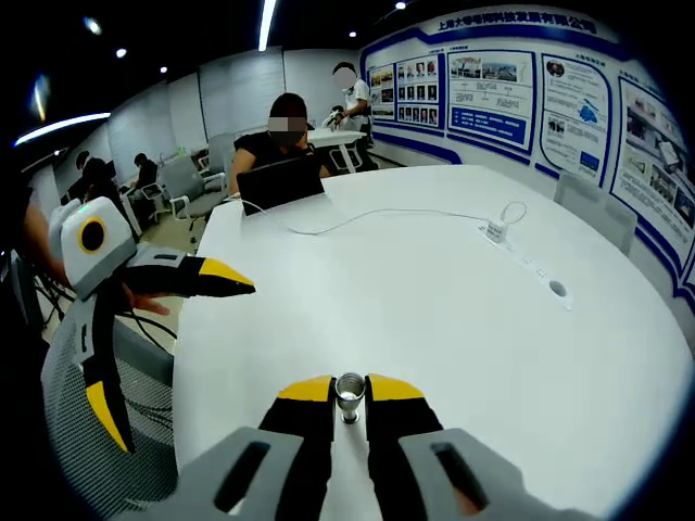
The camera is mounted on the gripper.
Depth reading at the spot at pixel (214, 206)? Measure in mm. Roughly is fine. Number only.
1688
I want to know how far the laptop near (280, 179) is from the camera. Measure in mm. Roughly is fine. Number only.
525
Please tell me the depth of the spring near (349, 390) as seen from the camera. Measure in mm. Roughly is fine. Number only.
118
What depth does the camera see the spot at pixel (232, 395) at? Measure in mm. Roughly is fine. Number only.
195
